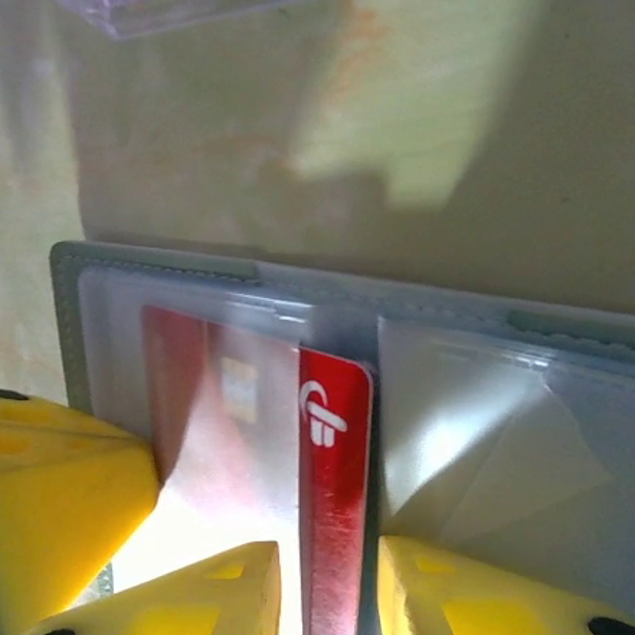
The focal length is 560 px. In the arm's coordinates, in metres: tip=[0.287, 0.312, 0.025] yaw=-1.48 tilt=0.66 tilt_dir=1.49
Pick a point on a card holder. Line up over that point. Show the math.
Card holder: pixel (74, 308)
Where the gripper would land: (340, 557)
Offset right in the image ≈ -0.077 m
Offset up in the image ≈ 0.033 m
Image right, in the arm's axes = (cos(yaw), sin(yaw)) = (cos(-1.48), sin(-1.48)) = (0.091, -0.996)
Image up, in the arm's axes = (-sin(yaw), cos(yaw)) = (0.996, 0.091)
Move = offset right * image right + offset up * image up = -0.077 * (0.091, -0.996) + 0.033 * (0.996, 0.091) = (0.026, 0.080) m
New position = tip + move = (0.287, 0.312) + (0.026, 0.080) = (0.313, 0.392) m
Distance to move = sqrt(0.026^2 + 0.080^2) = 0.084 m
Already lined up (within 0.02 m)? 0.084 >= 0.02, so no
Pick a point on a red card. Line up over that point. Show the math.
Red card: pixel (334, 418)
Where the gripper would land: (340, 557)
Offset right in the image ≈ -0.001 m
Offset up in the image ≈ 0.026 m
Image right, in the arm's axes = (cos(yaw), sin(yaw)) = (cos(-1.48), sin(-1.48)) = (0.091, -0.996)
Image up, in the arm's axes = (-sin(yaw), cos(yaw)) = (0.996, 0.091)
Move = offset right * image right + offset up * image up = -0.001 * (0.091, -0.996) + 0.026 * (0.996, 0.091) = (0.026, 0.003) m
New position = tip + move = (0.287, 0.312) + (0.026, 0.003) = (0.313, 0.315) m
Distance to move = sqrt(0.026^2 + 0.003^2) = 0.026 m
Already lined up (within 0.02 m)? 0.026 >= 0.02, so no
